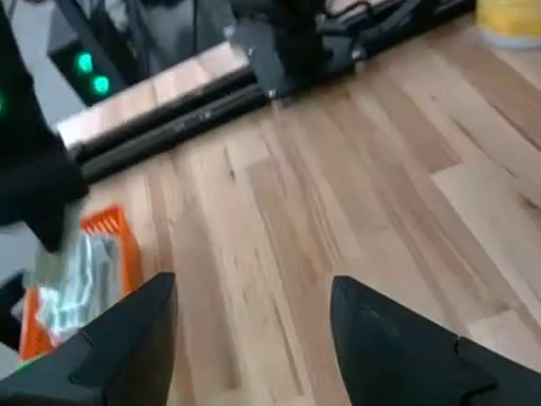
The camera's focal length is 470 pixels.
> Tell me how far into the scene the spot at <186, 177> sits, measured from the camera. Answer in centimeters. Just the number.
55.9
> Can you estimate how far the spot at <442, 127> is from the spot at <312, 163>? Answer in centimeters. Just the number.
13.2
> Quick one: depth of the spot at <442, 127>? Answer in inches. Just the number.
19.1
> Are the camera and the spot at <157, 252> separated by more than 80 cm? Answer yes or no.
No.
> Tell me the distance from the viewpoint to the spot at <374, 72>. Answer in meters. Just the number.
0.569
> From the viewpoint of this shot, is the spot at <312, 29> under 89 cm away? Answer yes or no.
Yes.
